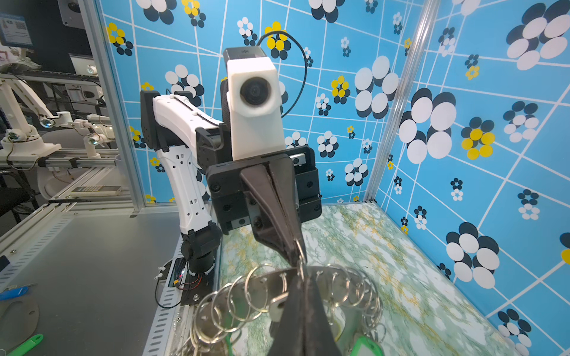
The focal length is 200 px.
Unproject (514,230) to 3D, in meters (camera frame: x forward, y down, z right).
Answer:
(0.510, 0.139, 0.545)

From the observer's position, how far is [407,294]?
23.60 inches

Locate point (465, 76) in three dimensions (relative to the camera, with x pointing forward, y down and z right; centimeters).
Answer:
(59.3, -27.0, 48.7)

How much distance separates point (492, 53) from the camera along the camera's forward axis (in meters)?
0.53

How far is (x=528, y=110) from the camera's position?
18.70 inches

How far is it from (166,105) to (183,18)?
0.38 meters

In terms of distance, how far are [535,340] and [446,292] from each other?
18.9 cm

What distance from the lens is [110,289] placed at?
1.540 feet

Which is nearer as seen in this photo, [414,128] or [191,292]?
[191,292]

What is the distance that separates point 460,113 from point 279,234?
0.73 metres

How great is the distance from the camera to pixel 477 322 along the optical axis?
1.867ft

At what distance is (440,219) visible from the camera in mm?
681

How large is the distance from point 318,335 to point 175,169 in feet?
1.57

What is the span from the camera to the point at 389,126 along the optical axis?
87.9cm

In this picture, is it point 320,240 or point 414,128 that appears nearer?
point 320,240

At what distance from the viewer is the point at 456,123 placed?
0.62 metres

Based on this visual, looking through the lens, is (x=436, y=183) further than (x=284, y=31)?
Yes
